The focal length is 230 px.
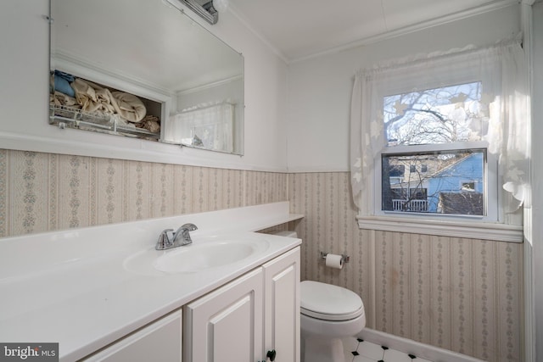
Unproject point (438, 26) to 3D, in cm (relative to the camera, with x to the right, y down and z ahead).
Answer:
(114, -106, 157)

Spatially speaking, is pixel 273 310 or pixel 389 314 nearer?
pixel 273 310

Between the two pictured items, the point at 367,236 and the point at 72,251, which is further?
the point at 367,236

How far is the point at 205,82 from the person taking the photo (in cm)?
132

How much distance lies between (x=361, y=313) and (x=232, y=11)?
2.02 m

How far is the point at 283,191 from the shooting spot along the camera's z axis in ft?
6.75

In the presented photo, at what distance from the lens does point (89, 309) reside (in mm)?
499

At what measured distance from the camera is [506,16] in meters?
1.39

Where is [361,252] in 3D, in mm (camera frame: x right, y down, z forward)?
(698, 551, 1776)

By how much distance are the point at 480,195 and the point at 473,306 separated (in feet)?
2.31

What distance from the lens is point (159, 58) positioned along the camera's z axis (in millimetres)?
1092

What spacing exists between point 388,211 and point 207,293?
1.52 meters

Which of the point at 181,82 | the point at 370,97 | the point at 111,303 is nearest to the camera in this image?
the point at 111,303

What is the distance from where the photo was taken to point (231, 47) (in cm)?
149

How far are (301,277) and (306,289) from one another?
0.48 metres

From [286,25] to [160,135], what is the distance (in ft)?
4.01

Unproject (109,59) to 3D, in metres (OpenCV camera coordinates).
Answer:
(-0.65, -0.48, 0.91)

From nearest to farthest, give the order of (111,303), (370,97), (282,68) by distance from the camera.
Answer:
(111,303) < (370,97) < (282,68)

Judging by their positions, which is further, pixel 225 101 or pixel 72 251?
pixel 225 101

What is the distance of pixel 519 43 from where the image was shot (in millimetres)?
1324

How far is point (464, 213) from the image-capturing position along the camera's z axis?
152 centimetres

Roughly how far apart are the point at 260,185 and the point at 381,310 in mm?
1295

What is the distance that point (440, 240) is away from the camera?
5.04ft
